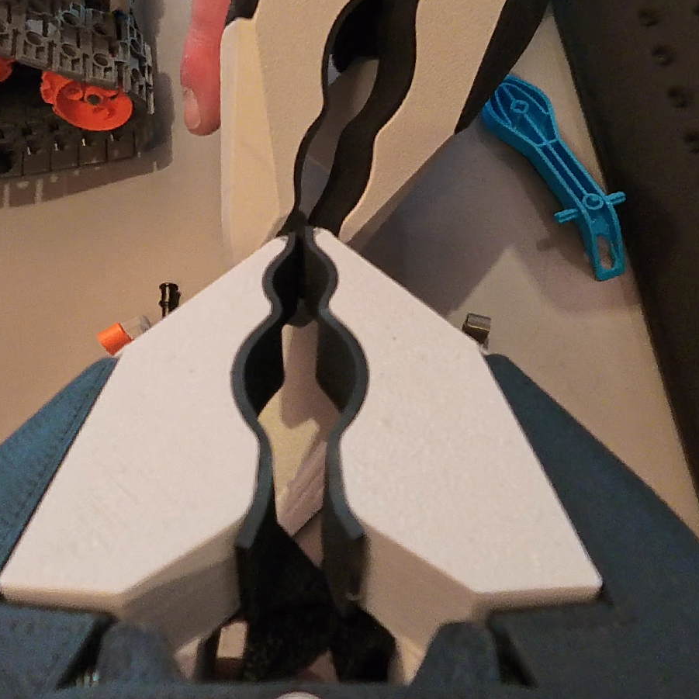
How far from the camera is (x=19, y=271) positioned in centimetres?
24.0

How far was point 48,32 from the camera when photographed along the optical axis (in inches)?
8.25

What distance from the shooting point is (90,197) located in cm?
25.2

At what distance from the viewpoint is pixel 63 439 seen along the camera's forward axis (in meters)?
0.079

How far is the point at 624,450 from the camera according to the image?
0.223 metres

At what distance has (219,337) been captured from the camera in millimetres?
98
